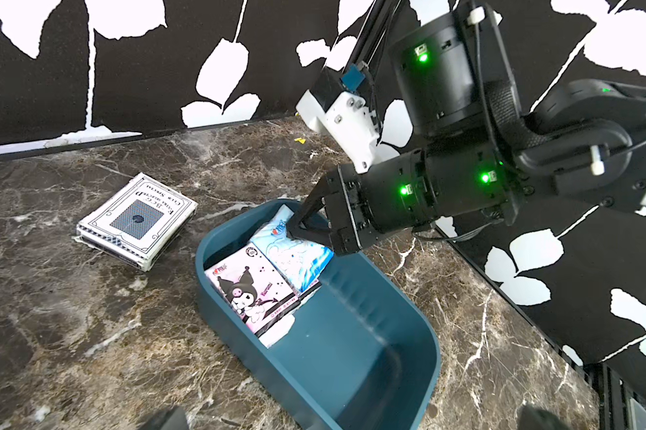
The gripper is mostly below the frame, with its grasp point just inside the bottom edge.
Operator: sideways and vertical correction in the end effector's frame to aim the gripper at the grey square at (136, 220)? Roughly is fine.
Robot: left by 218 mm and down by 44 mm
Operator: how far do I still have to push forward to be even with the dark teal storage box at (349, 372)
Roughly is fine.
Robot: 198 mm
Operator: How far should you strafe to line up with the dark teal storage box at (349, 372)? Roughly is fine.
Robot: left by 11 mm
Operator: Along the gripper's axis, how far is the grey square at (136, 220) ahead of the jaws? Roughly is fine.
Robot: 234 mm
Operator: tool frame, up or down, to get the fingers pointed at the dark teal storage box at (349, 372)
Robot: down
